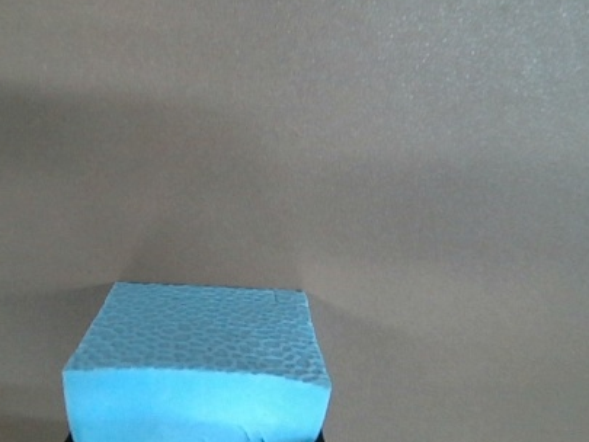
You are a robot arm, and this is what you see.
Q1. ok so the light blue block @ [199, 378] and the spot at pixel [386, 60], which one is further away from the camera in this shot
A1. The spot at pixel [386, 60].

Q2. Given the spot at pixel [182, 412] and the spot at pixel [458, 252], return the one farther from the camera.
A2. The spot at pixel [458, 252].

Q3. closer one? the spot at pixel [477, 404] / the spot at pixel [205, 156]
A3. The spot at pixel [205, 156].

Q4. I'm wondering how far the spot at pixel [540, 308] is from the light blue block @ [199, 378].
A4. About 120 millimetres.

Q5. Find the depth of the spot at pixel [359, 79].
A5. About 165 millimetres.

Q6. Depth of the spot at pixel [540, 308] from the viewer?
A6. About 187 millimetres.

